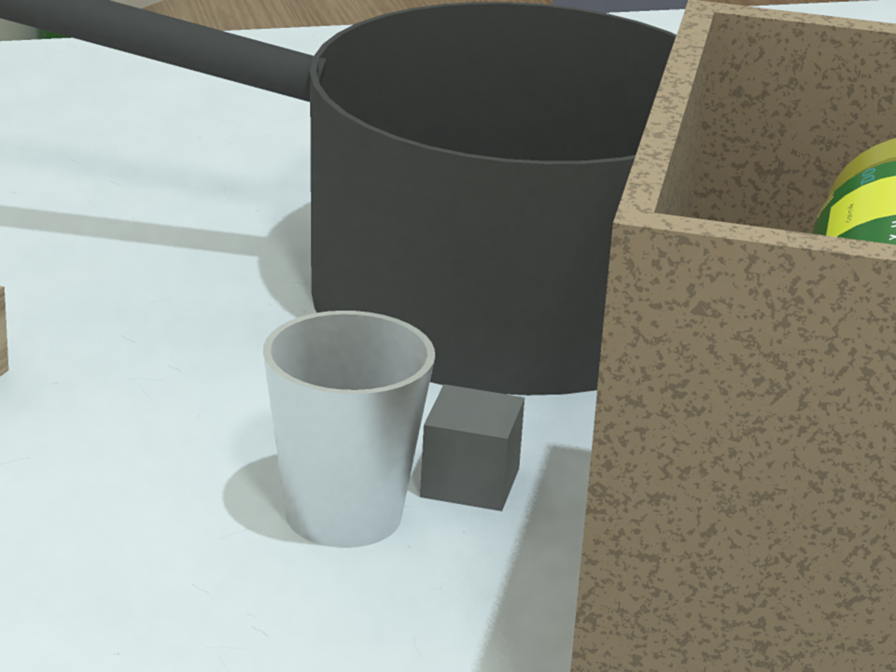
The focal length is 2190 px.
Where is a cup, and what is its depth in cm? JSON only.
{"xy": [346, 431], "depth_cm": 83.6}
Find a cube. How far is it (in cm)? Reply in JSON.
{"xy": [471, 447], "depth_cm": 88.9}
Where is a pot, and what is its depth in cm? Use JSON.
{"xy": [436, 211], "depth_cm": 94.9}
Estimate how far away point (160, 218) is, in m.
1.127
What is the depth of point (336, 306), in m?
1.016
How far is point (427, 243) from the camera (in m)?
0.958
